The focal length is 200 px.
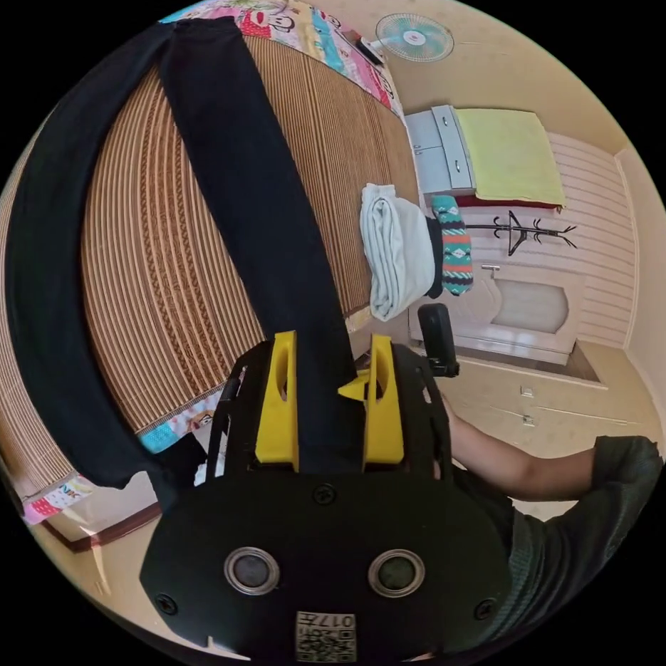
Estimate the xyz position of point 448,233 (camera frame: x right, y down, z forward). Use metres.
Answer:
(0.357, -0.310, 0.516)

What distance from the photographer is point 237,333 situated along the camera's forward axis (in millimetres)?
269

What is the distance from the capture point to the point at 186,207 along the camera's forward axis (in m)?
0.181

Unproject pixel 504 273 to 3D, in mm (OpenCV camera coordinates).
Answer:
(1655, -580, 1456)

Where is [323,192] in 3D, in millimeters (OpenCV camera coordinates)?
(-19, -287, 351)

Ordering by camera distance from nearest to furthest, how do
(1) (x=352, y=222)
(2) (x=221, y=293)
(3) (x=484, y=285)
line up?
(2) (x=221, y=293) < (1) (x=352, y=222) < (3) (x=484, y=285)

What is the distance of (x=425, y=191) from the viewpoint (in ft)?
4.250

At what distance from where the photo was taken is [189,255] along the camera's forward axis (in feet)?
0.662

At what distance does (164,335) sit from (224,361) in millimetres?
90

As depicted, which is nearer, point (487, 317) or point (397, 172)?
point (397, 172)

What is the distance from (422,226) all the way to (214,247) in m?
0.560

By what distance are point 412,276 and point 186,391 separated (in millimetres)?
559

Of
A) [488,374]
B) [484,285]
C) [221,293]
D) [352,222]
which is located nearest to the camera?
[221,293]

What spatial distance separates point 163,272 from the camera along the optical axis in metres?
0.183

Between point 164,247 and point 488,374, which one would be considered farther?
point 488,374

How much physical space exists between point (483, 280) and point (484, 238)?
0.416 metres

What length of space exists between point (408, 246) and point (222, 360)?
0.493m

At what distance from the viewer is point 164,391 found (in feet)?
0.645

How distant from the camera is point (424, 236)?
0.533 meters

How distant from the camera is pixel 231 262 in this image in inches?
9.67

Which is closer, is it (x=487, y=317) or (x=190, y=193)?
(x=190, y=193)

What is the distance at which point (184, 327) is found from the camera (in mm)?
214

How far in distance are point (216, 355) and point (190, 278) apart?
110 mm
